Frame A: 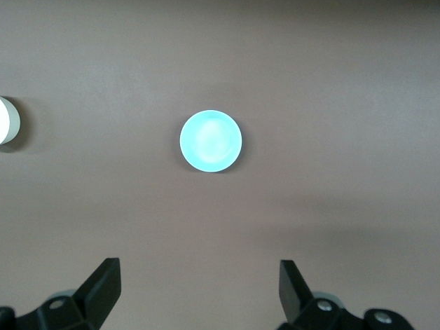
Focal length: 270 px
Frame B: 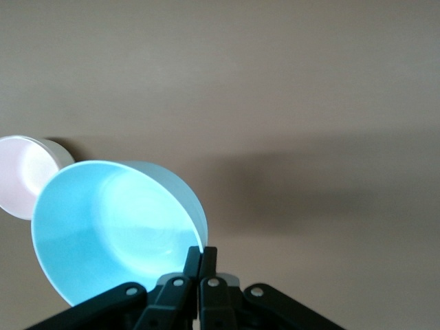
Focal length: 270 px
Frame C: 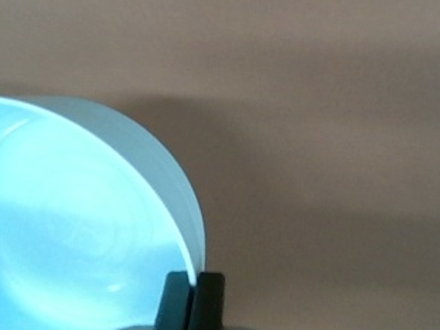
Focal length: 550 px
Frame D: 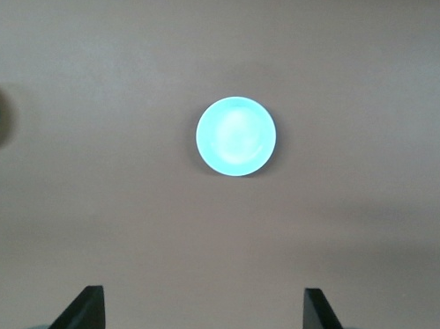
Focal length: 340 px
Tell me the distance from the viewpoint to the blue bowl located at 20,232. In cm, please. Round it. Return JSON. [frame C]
{"result_cm": 20}

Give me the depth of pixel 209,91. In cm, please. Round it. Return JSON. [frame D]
{"result_cm": 56}

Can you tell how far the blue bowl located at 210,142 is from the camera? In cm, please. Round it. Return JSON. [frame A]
{"result_cm": 56}

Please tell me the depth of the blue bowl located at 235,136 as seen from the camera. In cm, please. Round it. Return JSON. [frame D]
{"result_cm": 55}

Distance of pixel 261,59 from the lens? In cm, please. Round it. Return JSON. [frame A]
{"result_cm": 55}

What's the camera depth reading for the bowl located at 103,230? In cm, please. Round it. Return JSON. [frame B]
{"result_cm": 20}

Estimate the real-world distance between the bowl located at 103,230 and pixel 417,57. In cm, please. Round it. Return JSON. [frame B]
{"result_cm": 39}

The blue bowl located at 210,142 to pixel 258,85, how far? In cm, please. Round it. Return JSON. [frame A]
{"result_cm": 15}

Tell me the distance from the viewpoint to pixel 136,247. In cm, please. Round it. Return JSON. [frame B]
{"result_cm": 20}

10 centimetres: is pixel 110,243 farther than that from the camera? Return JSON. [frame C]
{"result": true}

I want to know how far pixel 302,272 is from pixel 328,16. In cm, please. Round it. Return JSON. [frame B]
{"result_cm": 35}

